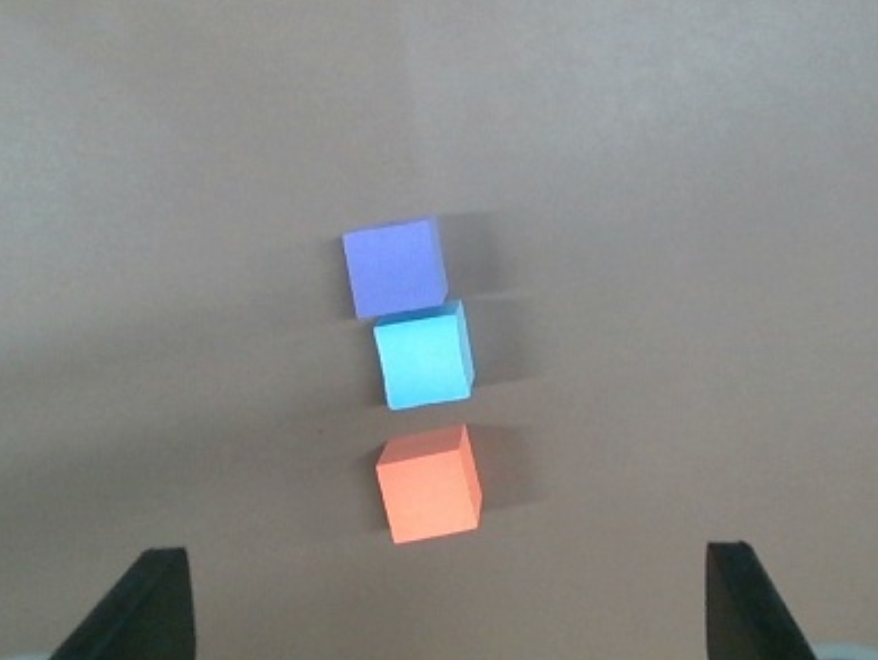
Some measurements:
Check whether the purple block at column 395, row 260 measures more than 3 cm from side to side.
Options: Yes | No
Yes

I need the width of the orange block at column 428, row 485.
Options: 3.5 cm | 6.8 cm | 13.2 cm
6.8 cm

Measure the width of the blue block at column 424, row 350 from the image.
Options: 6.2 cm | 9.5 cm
6.2 cm

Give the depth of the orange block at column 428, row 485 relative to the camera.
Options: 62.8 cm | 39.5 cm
62.8 cm

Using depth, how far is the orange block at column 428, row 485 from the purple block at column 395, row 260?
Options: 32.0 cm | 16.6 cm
16.6 cm

